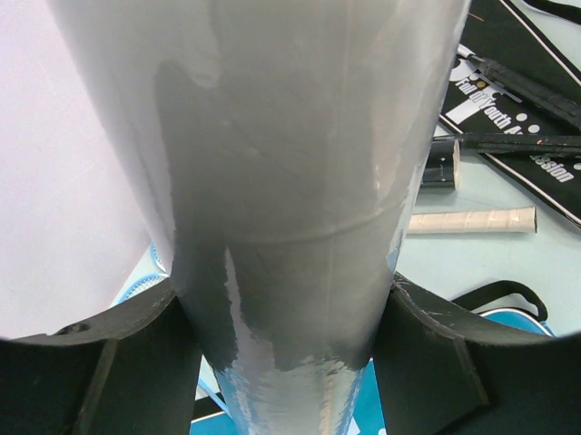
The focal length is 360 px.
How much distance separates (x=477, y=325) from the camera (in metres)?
0.075

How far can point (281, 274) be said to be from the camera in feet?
0.234

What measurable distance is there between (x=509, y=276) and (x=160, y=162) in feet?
1.424

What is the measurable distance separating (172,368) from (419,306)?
0.067m

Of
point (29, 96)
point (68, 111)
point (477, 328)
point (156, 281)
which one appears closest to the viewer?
point (477, 328)

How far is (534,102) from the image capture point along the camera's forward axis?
45.6 cm

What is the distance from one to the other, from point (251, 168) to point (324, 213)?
1.6 cm

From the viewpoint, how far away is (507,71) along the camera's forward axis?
19.14 inches

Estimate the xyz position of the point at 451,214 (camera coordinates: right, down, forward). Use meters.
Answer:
(0.198, -0.007, 0.442)

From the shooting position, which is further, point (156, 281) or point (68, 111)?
point (156, 281)

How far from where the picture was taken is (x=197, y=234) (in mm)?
67

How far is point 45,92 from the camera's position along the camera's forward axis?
0.541 metres

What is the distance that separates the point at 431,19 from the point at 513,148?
0.469 m

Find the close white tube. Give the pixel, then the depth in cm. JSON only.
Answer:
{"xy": [291, 180], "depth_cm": 5.7}

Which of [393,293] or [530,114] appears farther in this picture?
[530,114]

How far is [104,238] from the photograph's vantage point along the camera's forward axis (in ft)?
2.190

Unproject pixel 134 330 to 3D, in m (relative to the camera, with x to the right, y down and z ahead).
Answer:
(-0.033, 0.023, 0.074)

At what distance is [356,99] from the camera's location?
1.98 inches
